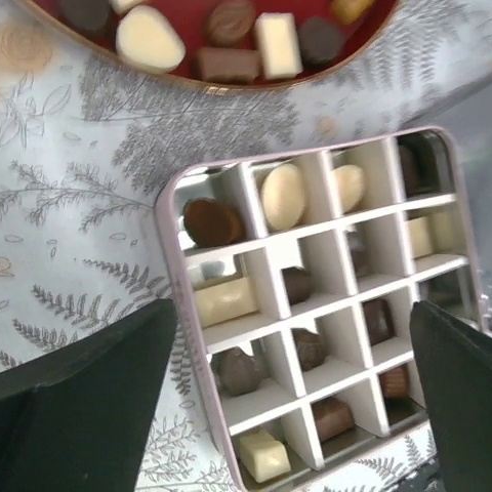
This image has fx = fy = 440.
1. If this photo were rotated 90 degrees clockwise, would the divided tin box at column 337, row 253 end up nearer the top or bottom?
bottom
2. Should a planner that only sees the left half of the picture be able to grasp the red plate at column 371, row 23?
no
